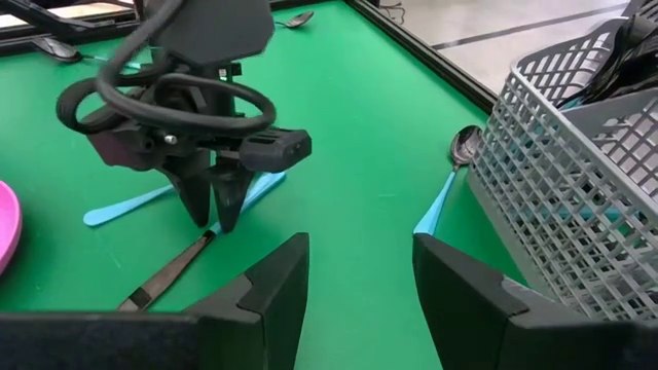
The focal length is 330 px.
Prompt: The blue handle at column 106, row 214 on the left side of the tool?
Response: yes

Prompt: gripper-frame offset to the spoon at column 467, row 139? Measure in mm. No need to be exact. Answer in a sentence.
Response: Go 145 mm to the right, 27 mm down and 279 mm forward.

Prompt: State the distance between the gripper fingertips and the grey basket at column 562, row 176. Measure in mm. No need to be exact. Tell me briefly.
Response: It measures 196 mm.

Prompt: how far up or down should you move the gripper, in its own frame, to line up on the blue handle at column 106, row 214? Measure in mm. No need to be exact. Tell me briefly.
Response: Move 83 mm down.

